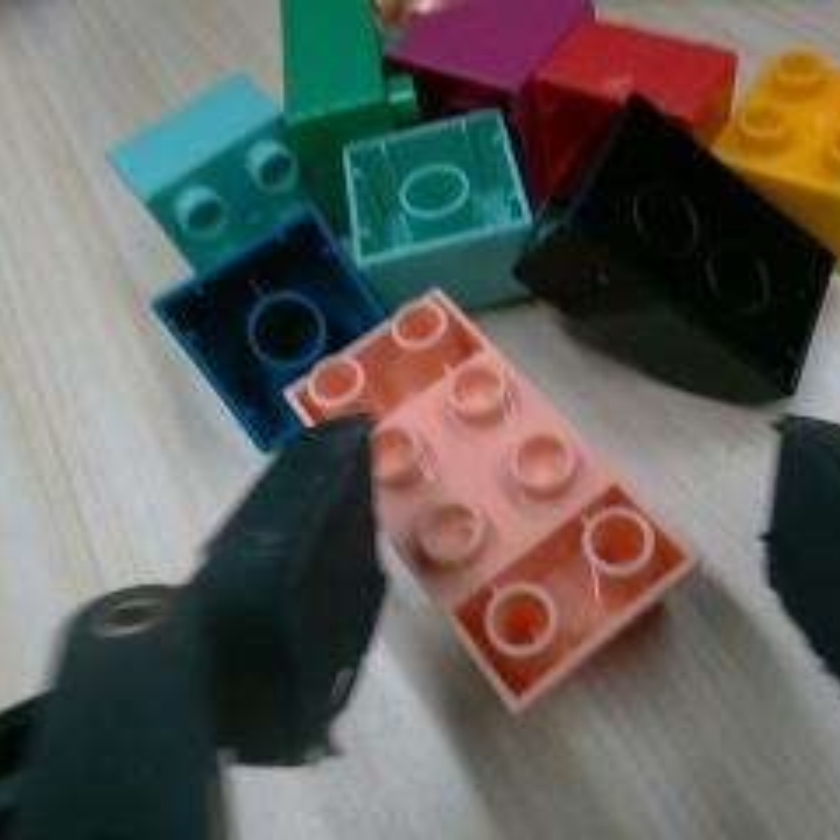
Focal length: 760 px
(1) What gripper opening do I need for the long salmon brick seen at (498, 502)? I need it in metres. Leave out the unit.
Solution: 0.030
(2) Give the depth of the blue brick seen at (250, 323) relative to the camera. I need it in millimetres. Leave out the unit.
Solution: 132
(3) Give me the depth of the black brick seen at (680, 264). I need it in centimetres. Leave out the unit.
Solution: 12.4
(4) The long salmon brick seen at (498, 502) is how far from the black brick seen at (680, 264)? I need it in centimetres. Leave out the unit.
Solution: 4.9
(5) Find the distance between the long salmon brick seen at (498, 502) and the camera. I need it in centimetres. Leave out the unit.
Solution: 11.0
